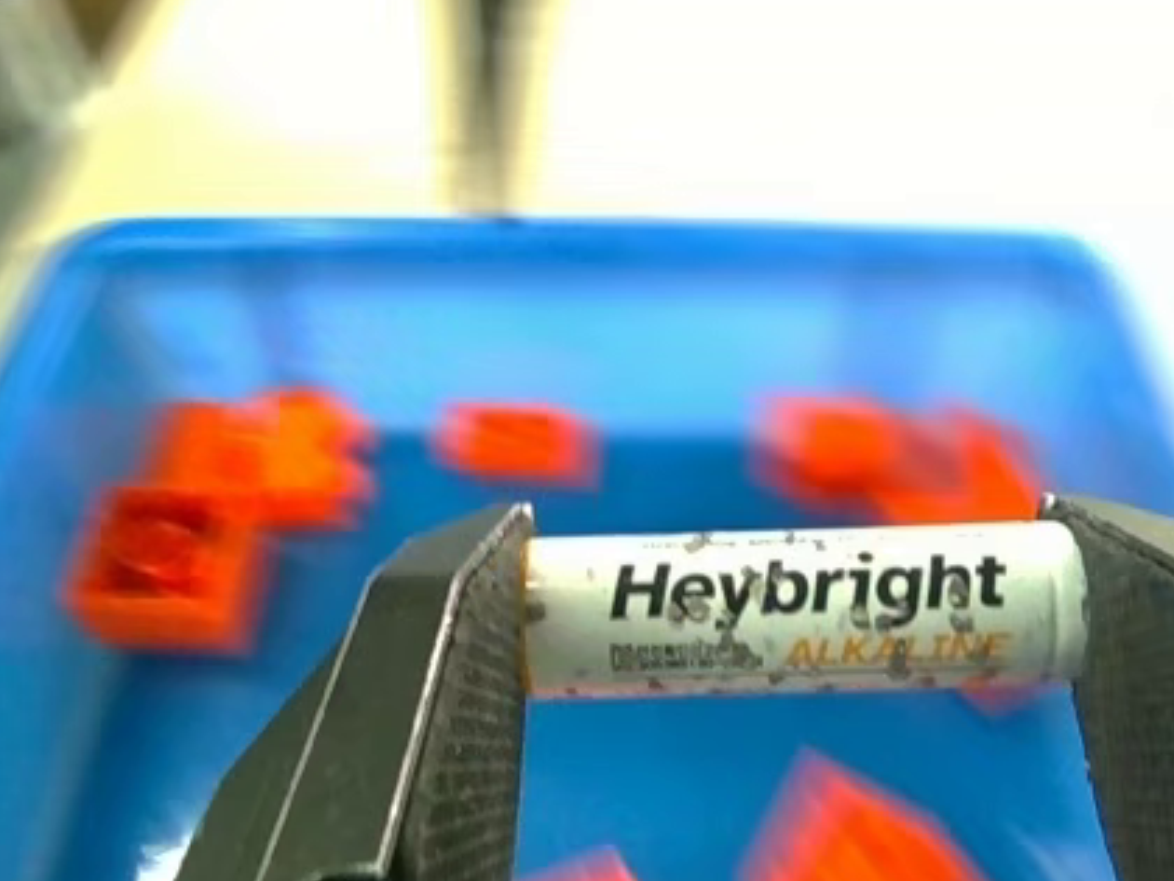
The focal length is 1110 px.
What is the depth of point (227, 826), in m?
0.063
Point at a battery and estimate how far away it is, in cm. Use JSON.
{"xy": [865, 608], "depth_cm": 9.3}
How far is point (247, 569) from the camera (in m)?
0.234
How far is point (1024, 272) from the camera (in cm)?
23.8
